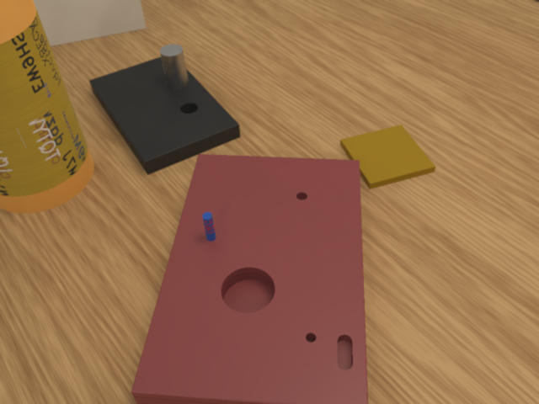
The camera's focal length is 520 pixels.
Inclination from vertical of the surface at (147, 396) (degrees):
2
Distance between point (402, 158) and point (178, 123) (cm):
15.1
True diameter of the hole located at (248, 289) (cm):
2.6
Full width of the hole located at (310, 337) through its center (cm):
0.5
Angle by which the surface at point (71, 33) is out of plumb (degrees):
0
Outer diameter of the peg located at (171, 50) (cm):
1.6
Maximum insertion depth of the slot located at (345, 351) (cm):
0.5
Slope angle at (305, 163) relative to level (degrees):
0
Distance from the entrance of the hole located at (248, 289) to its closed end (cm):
1.0
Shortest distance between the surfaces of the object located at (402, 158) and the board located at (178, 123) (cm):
6.9
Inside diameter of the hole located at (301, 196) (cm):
0.6
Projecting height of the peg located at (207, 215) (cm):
1.7
